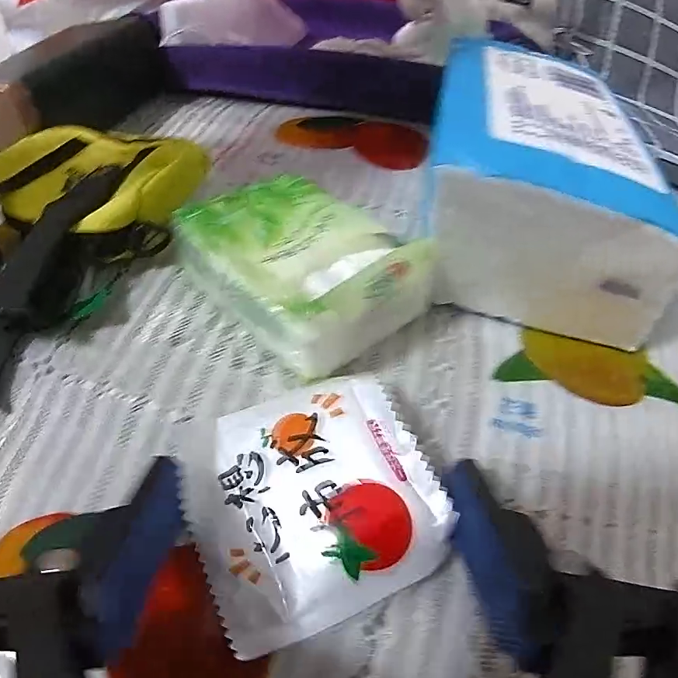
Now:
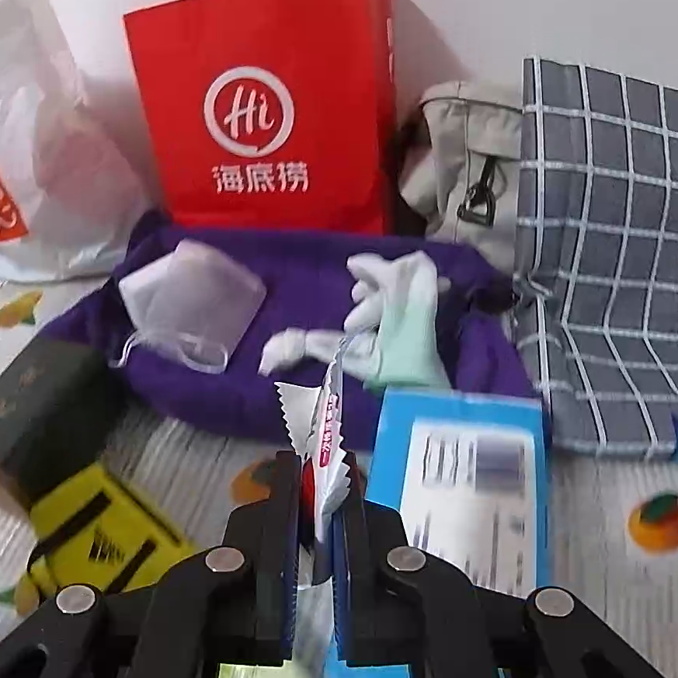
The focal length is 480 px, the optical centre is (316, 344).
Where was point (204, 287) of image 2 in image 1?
[249, 14]
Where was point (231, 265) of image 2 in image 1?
[275, 4]
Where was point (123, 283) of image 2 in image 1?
[167, 4]
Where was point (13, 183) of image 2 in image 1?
out of view
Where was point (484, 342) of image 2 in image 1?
hidden
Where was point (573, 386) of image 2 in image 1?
hidden
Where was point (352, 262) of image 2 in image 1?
out of view
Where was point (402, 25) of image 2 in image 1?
out of view
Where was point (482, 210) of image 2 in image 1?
out of view
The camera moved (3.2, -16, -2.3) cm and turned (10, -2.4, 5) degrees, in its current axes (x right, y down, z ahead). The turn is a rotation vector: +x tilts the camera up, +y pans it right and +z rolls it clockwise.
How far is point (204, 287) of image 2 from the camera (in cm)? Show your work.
Match in image 1: (249, 14)
Lens distortion: too large to triangulate
Depth ~ 39.3 cm
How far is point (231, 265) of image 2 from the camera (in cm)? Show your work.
Match in image 1: (275, 4)
Lens distortion: too large to triangulate
Depth ~ 40.8 cm
